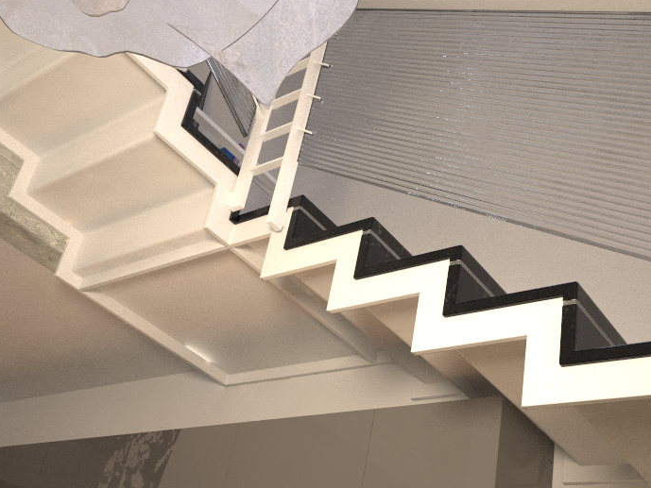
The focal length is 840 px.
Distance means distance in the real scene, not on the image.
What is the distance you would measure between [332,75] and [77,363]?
221 centimetres

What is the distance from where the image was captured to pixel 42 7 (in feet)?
2.85

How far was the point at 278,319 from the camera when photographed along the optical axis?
10.5 feet

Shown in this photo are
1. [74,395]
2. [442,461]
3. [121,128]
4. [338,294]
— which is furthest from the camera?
[74,395]

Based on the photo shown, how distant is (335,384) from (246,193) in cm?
100

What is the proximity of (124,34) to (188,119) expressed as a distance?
6.21ft

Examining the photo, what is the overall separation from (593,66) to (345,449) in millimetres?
1355

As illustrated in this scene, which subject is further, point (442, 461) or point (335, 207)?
point (335, 207)

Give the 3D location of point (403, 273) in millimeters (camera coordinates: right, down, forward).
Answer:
(200, 76, 2169)

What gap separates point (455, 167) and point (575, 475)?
1040 millimetres

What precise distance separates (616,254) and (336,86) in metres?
1.11

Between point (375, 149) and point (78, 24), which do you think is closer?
point (78, 24)

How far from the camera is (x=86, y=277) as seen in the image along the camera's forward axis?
321cm

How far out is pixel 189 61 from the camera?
83 cm

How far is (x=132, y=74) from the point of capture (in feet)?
8.91

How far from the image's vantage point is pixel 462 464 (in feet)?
7.81

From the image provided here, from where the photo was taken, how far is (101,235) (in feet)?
10.5

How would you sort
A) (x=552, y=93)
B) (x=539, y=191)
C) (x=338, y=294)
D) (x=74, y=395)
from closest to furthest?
(x=539, y=191), (x=552, y=93), (x=338, y=294), (x=74, y=395)

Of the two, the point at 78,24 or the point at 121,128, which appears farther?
the point at 121,128

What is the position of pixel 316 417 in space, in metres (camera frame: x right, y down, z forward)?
(-0.03, 0.59, 2.82)

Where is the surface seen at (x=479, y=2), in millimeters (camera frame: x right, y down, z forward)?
(444, -699, 2530)

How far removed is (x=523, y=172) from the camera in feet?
6.69

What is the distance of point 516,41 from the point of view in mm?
2323
